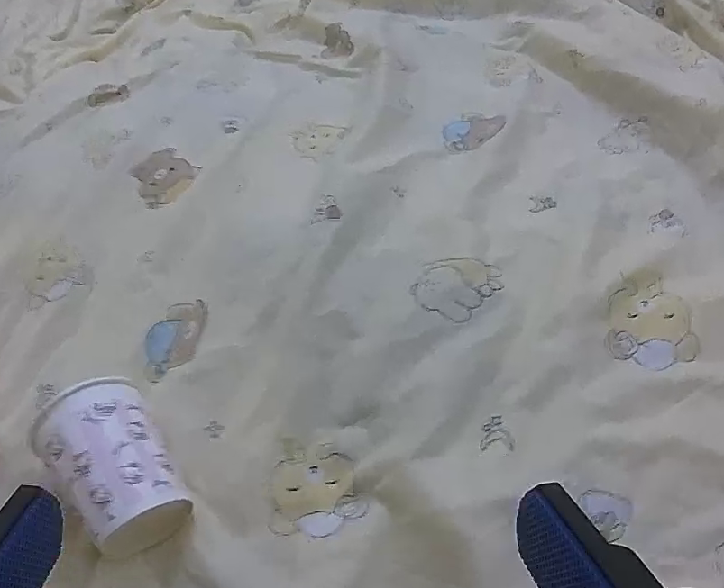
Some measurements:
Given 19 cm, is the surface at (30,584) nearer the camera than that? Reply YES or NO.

YES

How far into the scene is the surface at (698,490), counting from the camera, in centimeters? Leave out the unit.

22.5

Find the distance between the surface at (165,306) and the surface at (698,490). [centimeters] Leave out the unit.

32.8

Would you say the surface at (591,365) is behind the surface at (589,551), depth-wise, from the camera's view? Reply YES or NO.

YES

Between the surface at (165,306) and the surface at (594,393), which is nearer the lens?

surface at (594,393)

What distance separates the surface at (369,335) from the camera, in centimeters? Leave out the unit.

30.6

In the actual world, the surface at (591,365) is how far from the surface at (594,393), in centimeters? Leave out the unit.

1.6

